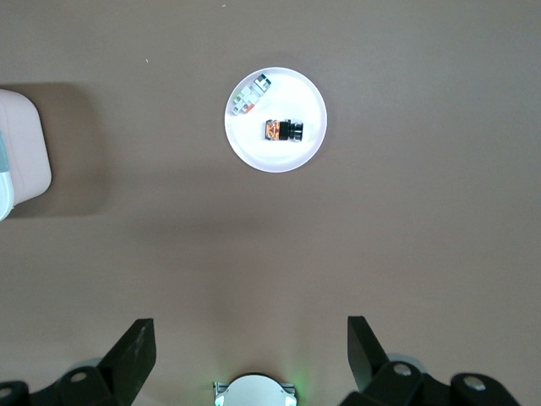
* **the small pale pink plate at 254,152 breadth:** 7 inches
* **depth of the orange switch at 283,130:** 23 inches
* **3D dist the orange switch at 283,130 to the small pale pink plate at 254,152:** 3 inches
